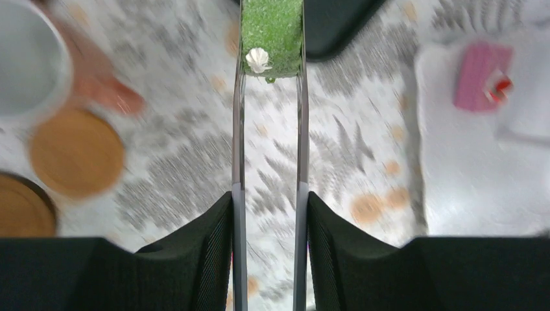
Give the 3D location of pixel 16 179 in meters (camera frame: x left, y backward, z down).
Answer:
(0.266, -0.282, 0.022)

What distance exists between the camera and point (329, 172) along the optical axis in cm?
32.3

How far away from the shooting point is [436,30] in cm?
30.3

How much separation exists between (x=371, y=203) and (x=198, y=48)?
26.3 centimetres

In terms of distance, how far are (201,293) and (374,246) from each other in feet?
0.150

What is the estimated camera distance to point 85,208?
0.981 feet

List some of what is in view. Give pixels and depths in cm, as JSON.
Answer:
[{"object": "green cake", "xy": [272, 32], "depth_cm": 14.5}, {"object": "pink cake", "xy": [478, 74], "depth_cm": 28.6}]

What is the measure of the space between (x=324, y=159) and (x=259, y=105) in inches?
3.75

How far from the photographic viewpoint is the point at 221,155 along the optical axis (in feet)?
0.999

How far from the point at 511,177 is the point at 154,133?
434 millimetres

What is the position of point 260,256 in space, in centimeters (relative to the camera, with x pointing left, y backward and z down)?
(1.9, -33.6, 11.8)

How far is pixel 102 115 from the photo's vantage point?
28.1cm

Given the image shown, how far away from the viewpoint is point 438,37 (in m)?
0.305

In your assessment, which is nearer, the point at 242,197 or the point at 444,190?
the point at 242,197

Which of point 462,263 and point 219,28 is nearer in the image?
point 462,263

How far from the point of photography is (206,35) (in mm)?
277

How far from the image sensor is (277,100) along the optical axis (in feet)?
0.981

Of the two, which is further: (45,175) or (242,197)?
(45,175)
